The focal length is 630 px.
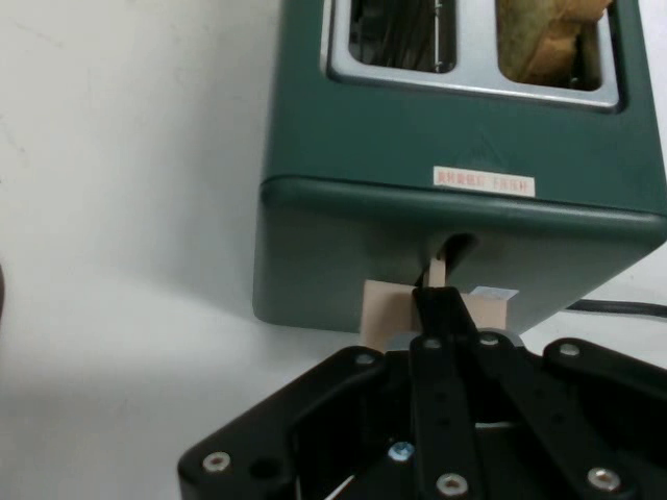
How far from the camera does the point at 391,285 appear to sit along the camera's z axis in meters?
0.220

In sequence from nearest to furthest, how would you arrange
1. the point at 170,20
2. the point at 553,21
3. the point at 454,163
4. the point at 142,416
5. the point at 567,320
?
the point at 454,163 → the point at 553,21 → the point at 142,416 → the point at 567,320 → the point at 170,20

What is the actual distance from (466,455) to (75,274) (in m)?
0.267

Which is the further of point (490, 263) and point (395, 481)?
point (490, 263)

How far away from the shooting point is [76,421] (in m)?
0.295

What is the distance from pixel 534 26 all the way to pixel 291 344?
0.185 meters

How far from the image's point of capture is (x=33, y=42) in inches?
14.43

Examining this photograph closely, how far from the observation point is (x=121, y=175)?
343 millimetres

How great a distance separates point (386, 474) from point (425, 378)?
0.027m

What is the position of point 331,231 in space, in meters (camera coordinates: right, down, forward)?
(-0.001, -0.005, 0.196)

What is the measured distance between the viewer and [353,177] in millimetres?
181

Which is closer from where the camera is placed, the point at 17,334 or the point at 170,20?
the point at 17,334

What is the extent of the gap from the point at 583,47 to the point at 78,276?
251 mm

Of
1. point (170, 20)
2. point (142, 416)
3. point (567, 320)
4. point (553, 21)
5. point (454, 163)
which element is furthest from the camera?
point (170, 20)

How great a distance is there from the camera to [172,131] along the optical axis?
0.356 m

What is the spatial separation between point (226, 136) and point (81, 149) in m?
0.078

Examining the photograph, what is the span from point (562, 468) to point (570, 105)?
13.5cm

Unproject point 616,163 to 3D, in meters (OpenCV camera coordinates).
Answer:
(0.086, -0.026, 0.193)

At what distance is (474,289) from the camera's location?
24.0 cm

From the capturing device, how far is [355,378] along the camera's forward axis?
0.443ft

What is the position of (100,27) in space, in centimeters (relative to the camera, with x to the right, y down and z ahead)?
(-13.8, -13.1, 37.5)

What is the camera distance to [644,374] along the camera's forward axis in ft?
0.442

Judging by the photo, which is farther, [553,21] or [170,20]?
[170,20]
